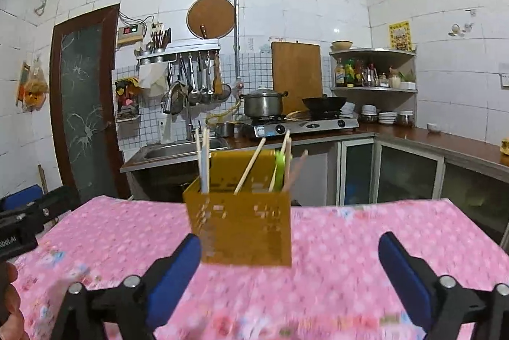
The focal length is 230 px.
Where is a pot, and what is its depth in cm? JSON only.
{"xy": [264, 102], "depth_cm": 132.2}
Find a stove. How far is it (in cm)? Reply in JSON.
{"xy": [258, 129], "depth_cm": 120.5}
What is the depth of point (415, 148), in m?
1.16
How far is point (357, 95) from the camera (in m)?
1.93
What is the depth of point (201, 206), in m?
0.30
